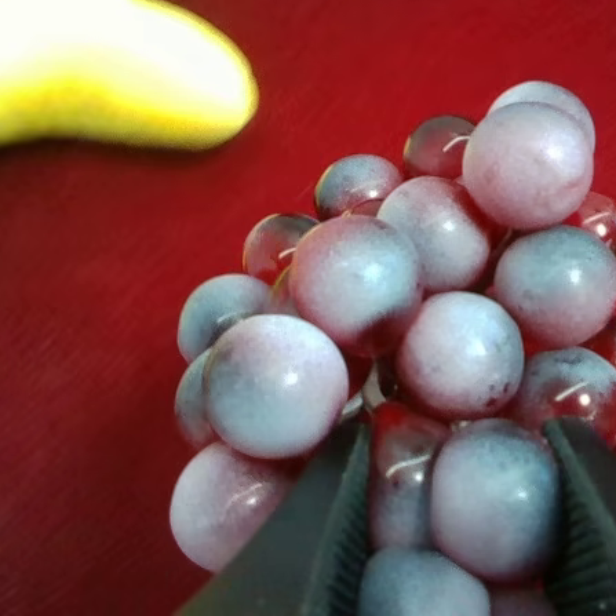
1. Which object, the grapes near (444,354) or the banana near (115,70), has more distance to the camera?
The banana
